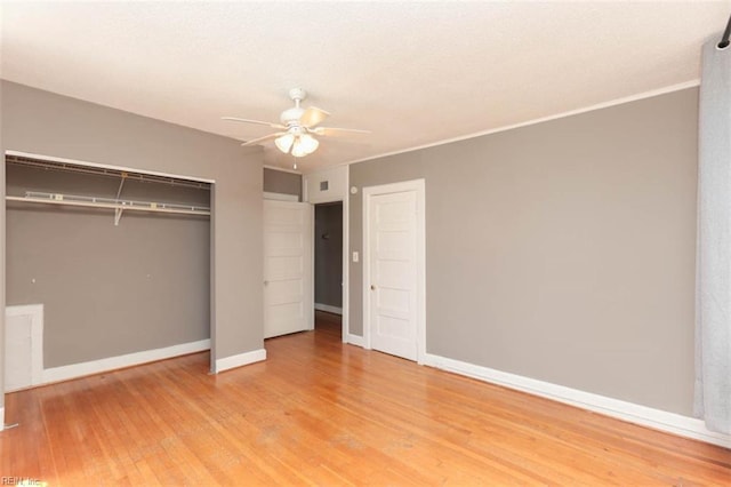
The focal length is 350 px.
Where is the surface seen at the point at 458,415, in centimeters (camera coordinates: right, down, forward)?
(81, 150, 307)

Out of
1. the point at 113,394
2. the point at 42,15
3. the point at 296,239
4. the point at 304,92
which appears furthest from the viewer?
the point at 296,239

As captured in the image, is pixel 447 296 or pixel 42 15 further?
pixel 447 296

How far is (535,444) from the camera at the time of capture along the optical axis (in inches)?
103

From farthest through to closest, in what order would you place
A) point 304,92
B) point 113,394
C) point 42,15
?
point 113,394 > point 304,92 > point 42,15

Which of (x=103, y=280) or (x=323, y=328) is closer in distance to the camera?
(x=103, y=280)

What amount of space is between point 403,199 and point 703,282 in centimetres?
302

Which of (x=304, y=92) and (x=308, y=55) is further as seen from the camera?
(x=304, y=92)

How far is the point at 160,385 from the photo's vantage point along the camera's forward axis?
3.63 m

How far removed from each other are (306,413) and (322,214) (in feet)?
17.1

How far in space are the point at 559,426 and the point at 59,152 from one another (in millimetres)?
4809

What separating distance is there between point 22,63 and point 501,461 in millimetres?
4374

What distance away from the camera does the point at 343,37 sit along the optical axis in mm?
2125

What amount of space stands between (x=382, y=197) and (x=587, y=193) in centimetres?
247

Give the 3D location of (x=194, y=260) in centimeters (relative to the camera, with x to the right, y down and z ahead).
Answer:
(-231, 22, 475)

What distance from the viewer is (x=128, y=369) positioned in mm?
4062

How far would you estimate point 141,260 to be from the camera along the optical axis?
168 inches

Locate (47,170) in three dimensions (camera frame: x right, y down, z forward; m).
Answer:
(-3.28, -0.75, 3.61)

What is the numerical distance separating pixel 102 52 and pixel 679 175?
431 cm

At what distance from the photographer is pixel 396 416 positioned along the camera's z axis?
304cm

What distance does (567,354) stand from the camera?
10.9 ft

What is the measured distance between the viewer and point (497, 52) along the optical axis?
229cm

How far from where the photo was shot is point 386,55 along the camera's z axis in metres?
2.33
